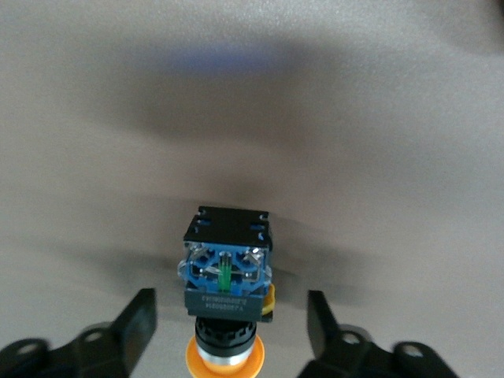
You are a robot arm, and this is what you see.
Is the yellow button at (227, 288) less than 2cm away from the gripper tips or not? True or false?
False.

